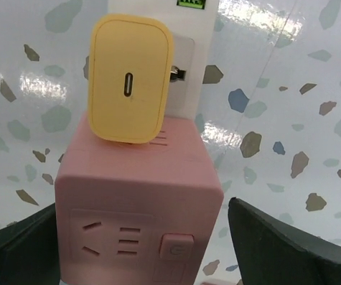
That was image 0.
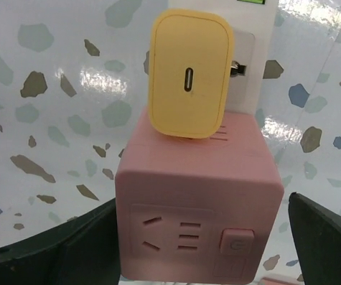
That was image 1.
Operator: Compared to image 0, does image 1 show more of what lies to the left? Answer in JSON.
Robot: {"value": "yes"}
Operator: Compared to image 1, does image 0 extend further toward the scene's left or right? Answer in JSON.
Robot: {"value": "right"}
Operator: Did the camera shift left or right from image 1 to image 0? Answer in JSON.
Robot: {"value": "right"}
